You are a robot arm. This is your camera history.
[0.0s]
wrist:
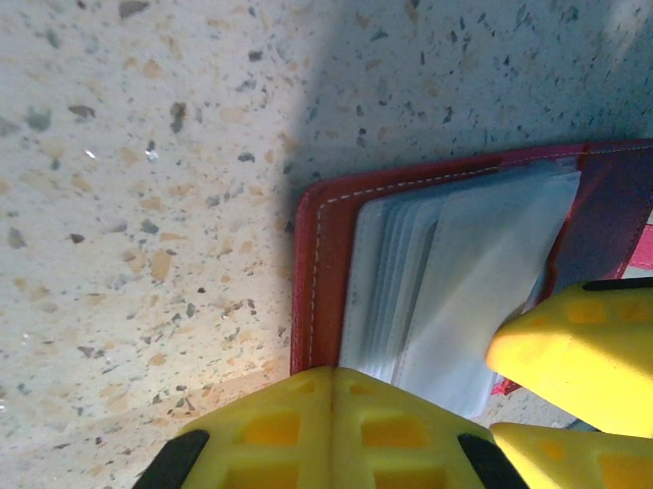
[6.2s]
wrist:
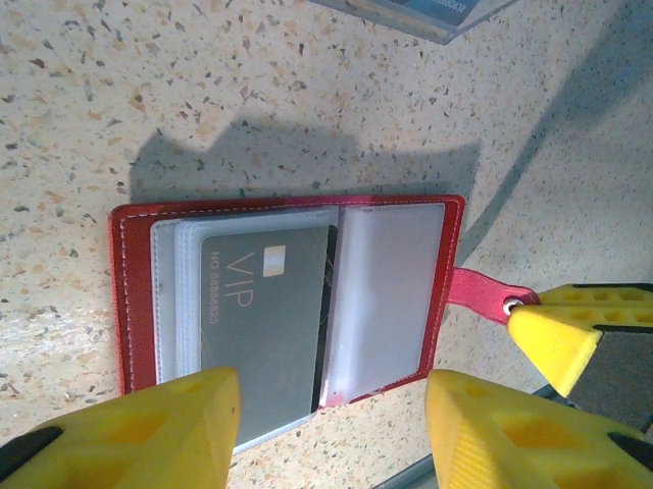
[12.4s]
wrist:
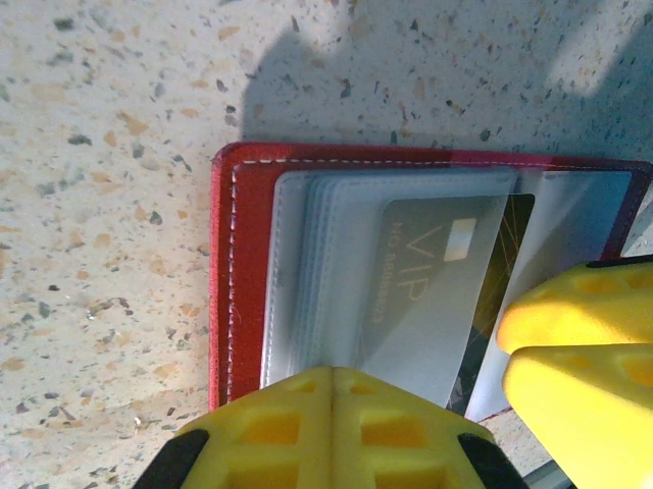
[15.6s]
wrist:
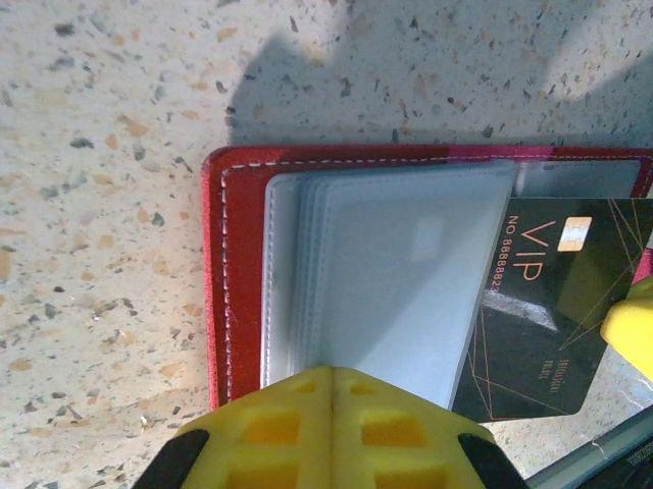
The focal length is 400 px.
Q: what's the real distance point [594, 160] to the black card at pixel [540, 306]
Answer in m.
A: 0.048 metres.
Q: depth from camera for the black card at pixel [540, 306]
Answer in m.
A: 0.124 metres.
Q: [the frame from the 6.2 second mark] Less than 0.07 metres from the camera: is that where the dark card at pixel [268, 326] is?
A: Nope.
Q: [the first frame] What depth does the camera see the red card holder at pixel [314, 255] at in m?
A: 0.079 metres.
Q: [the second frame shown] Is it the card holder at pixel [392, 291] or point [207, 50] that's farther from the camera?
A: The card holder at pixel [392, 291].
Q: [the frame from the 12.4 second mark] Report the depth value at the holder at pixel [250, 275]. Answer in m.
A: 0.077 metres.
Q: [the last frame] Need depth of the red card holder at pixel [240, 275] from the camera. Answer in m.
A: 0.078 metres.
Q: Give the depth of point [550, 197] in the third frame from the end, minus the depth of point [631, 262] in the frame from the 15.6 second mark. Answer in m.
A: 0.147 metres.
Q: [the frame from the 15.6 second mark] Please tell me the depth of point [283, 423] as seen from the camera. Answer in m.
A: 0.071 metres.
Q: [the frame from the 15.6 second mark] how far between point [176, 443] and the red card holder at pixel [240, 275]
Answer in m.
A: 0.031 metres.
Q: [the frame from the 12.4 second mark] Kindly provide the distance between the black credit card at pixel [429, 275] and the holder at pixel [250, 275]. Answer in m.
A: 0.044 metres.
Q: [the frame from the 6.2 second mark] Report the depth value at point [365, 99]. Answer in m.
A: 0.157 metres.
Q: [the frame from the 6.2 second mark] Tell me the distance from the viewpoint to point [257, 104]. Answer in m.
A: 0.132 metres.
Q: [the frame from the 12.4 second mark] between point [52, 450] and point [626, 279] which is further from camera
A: Point [626, 279].
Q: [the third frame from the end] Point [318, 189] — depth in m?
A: 0.157 metres.
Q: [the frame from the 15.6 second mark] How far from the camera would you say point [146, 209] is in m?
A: 0.070 metres.
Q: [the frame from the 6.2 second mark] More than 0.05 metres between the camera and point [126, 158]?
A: Yep.
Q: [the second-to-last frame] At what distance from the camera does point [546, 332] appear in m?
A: 0.119 metres.
